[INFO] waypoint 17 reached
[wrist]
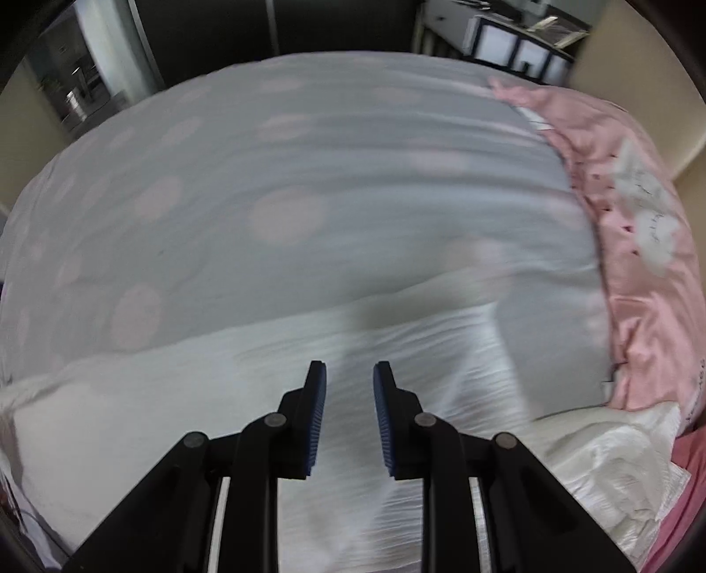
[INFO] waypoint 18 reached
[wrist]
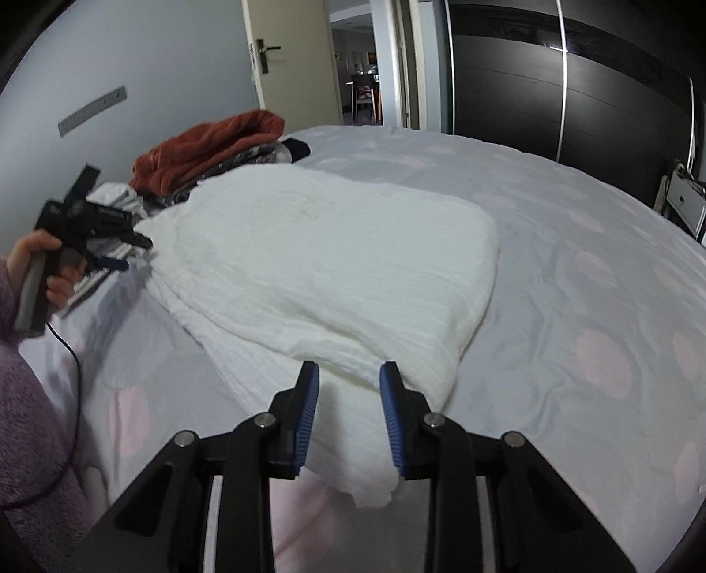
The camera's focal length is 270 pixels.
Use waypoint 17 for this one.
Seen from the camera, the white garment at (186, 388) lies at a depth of 7.2 in.
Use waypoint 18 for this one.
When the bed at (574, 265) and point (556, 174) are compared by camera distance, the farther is point (556, 174).
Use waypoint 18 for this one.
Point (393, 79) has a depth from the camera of 84.8 in.
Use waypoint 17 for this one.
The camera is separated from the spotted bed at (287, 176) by 10.1 in.
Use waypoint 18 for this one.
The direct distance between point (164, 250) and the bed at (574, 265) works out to 20.5 in.
